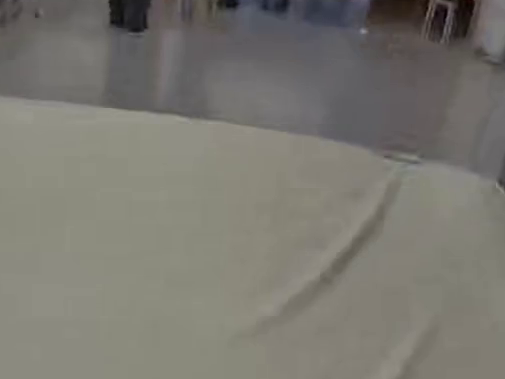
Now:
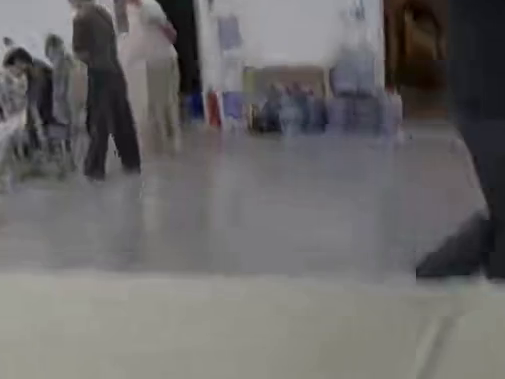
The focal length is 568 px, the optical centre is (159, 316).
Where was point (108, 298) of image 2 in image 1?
[28, 125]
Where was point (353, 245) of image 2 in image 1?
[298, 126]
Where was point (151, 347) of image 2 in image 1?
[66, 175]
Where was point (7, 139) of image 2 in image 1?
out of view
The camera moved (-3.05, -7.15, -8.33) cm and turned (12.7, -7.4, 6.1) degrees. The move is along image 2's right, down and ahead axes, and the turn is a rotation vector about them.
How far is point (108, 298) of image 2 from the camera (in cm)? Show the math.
Same point in image 1: (28, 125)
Lens distortion: too large to triangulate
Depth ≈ 125.1 cm
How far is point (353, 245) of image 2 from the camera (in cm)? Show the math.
Same point in image 1: (298, 126)
Lens distortion: too large to triangulate
Depth ≈ 292.2 cm
